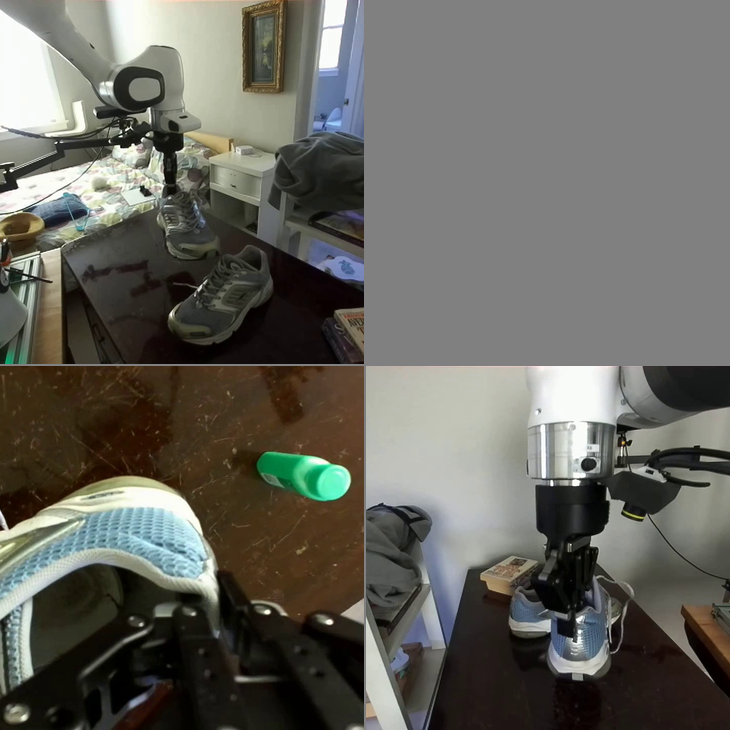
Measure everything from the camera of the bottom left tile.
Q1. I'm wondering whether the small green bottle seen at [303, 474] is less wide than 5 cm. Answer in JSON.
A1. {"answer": true}

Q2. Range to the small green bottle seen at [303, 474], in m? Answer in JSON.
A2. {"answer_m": 0.262}

